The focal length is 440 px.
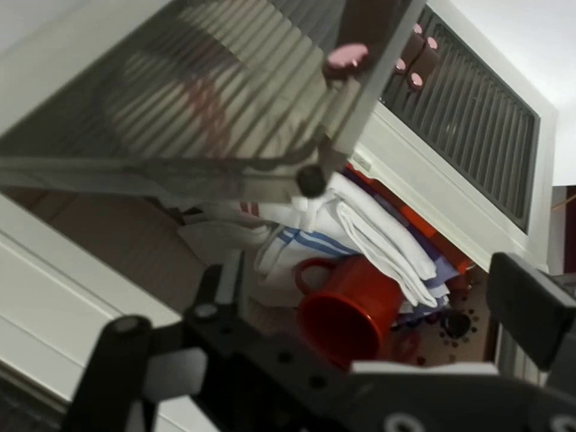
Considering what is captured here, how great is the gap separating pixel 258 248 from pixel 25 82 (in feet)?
0.95

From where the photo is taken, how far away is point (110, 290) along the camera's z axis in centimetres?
22.2

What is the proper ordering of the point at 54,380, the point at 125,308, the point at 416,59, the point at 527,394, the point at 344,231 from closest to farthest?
the point at 527,394, the point at 54,380, the point at 125,308, the point at 344,231, the point at 416,59

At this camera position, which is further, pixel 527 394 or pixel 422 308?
pixel 422 308

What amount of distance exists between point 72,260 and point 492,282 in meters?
0.19

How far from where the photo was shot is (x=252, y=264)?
49.5cm

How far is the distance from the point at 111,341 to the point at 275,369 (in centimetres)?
4.1

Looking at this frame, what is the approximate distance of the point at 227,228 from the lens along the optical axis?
0.51m

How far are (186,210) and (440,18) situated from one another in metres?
0.38

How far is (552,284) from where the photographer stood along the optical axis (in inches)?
5.29

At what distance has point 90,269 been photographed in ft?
0.72

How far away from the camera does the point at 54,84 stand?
0.26 meters

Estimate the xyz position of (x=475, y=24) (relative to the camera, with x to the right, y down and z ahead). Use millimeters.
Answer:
(236, -241, 558)

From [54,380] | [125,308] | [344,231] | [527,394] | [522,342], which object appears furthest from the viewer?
[344,231]

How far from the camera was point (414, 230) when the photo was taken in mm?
419

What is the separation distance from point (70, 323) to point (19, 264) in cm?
3.6

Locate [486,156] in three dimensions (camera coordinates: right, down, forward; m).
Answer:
(0.209, -0.062, 0.468)

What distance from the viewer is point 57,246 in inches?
8.53

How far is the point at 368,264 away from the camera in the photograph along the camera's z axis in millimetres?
440

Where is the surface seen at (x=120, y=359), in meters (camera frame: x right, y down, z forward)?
(-0.037, 0.032, 0.097)

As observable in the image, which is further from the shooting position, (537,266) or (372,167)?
(537,266)

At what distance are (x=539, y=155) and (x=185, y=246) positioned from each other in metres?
0.44

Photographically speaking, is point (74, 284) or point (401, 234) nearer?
point (74, 284)
